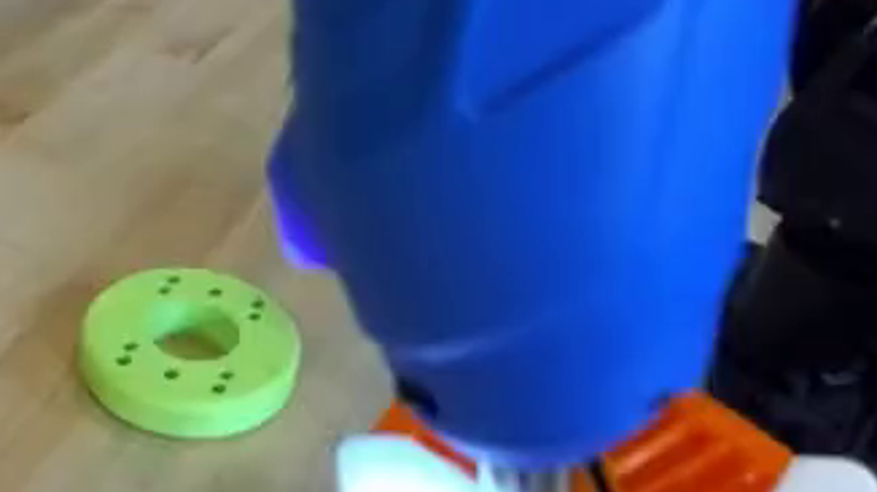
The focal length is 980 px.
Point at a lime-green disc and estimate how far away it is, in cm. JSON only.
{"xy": [192, 340], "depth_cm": 40.5}
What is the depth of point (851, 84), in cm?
38.8
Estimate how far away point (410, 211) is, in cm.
7.6
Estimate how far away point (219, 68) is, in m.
0.615
